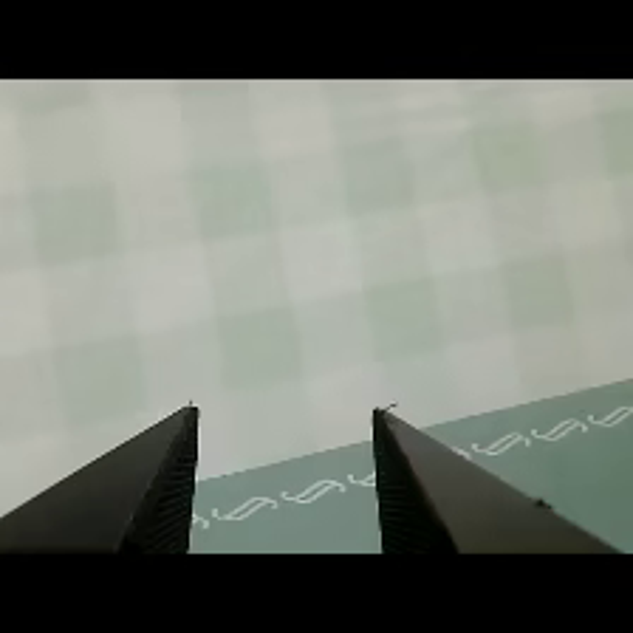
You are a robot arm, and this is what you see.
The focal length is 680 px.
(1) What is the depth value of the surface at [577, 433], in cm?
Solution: Around 37.1 centimetres
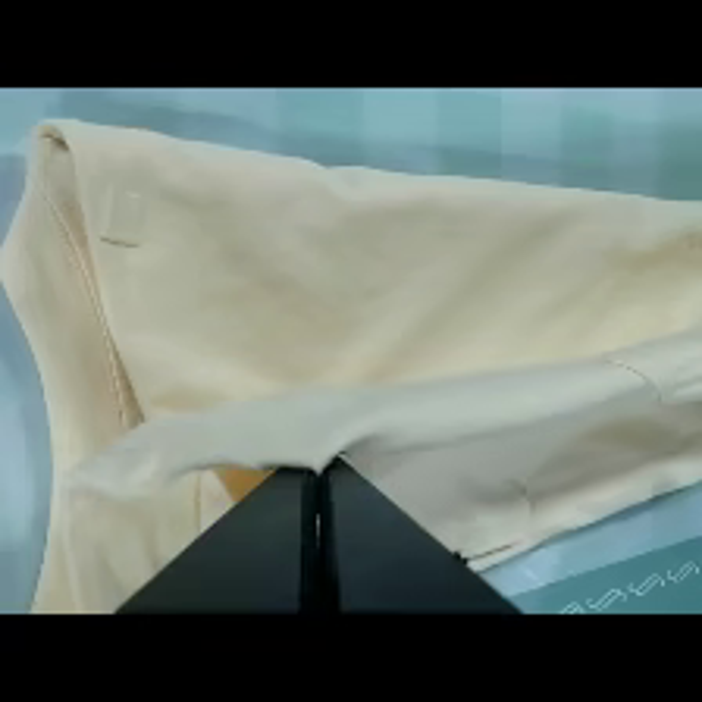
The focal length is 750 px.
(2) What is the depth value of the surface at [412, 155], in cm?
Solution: Around 31.6 centimetres
